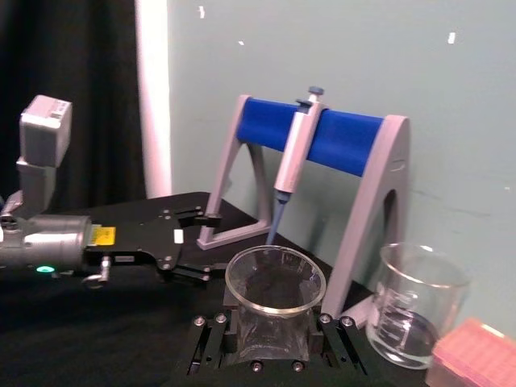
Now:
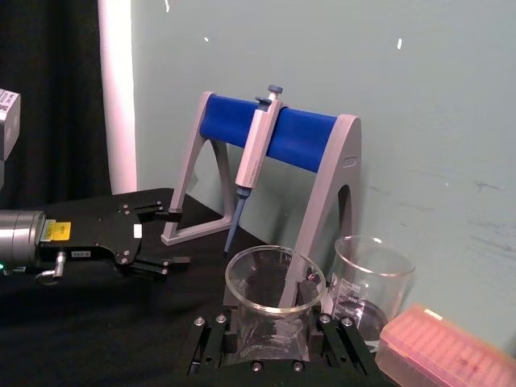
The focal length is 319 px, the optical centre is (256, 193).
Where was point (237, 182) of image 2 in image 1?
[276, 187]
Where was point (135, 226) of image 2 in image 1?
[176, 231]
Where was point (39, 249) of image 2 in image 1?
[86, 253]
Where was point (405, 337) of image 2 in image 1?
[462, 354]
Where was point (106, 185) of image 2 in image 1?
[140, 189]
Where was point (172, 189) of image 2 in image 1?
[207, 193]
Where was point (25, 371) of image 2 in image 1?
[73, 372]
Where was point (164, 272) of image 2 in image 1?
[205, 278]
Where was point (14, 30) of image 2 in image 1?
[61, 43]
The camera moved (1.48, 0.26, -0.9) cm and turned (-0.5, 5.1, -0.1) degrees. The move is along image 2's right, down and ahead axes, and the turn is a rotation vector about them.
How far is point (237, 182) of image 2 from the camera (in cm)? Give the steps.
Same point in image 1: (276, 187)
Lens distortion: small
With the camera's turn undone = (276, 187) rotated by (0.5, -5.1, 0.1) degrees = (248, 184)
Shift in x = 248 − 237 = 11 px
Pixels from centre = 248 − 256 = -8 px
Depth = (focal length × move right − pixels from centre × move ahead) ÷ shift = (319 × 1.48 − (-8) × (-0.9)) ÷ 11 = (472.12 − 7.2) ÷ 11 = 464.92 ÷ 11 = 42.3 cm
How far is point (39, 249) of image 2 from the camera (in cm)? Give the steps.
Same point in image 1: (86, 253)
Lens distortion: small
With the camera's turn undone = (86, 253) rotated by (0.5, -5.1, 0.1) degrees = (48, 253)
Shift in x = 48 − 39 = 9 px, too small to triangulate
Depth by eye ≈ 31.1 cm
